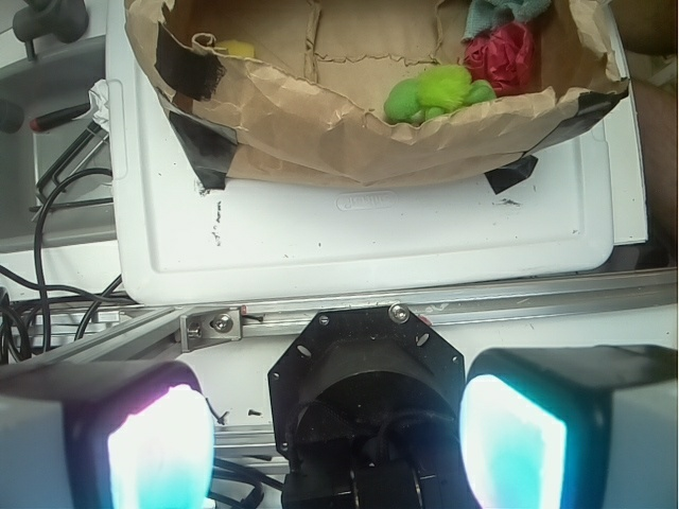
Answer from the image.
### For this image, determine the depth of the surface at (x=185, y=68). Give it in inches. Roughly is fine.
Roughly 6in.

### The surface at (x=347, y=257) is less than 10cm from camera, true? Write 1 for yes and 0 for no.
0

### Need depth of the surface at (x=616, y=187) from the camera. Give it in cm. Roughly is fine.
29cm, roughly.

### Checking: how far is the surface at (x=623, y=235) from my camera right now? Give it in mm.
It's 288mm away.

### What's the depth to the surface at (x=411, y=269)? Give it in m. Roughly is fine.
Estimated at 0.29m.

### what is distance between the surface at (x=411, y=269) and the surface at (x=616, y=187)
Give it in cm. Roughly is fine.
Straight line: 20cm.

